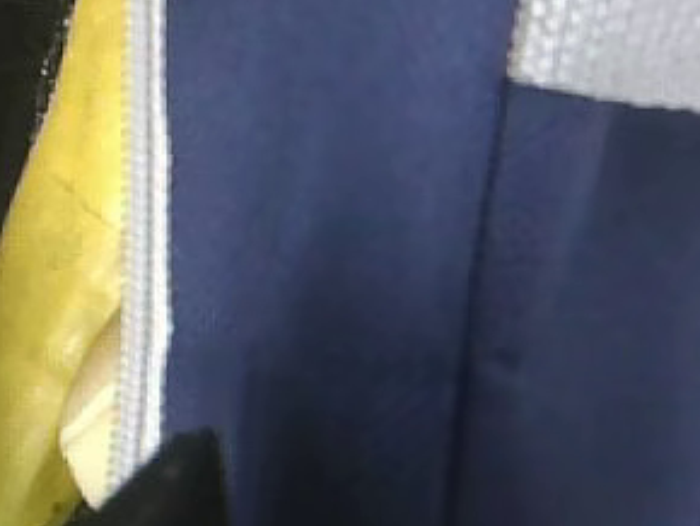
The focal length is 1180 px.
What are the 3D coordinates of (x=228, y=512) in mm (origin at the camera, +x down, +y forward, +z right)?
(25, 120, -12)

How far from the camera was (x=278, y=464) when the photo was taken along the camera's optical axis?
0.391 feet

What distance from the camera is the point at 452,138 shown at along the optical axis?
0.340ft

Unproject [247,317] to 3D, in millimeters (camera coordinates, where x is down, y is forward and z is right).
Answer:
(5, 118, -10)

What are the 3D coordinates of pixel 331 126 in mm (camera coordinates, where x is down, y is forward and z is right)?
(-12, 109, -2)

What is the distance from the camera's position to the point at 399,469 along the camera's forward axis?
4.43 inches

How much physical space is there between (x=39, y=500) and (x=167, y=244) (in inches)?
4.34

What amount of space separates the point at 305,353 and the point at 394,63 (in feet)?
0.096

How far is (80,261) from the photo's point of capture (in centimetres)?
20.9

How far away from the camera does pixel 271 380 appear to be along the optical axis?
0.386 ft

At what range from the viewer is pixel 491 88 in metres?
0.101

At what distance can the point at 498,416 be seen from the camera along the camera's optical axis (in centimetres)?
11.0

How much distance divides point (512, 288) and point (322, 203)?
19 mm

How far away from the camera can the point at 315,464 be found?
0.117 m

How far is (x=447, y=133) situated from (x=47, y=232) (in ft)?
0.411

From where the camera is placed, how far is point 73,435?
0.208 metres

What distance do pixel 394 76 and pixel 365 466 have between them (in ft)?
0.123
